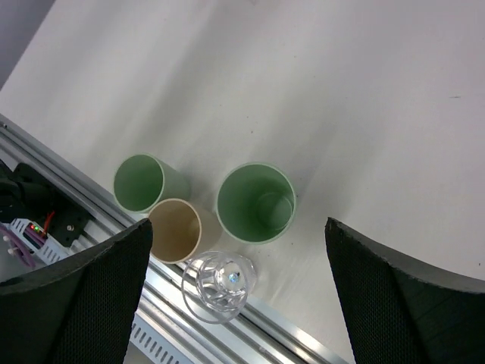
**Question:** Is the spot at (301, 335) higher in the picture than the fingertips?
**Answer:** no

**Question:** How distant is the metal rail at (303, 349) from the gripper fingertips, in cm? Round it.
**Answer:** about 33 centimetres

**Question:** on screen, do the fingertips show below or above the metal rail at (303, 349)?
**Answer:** above

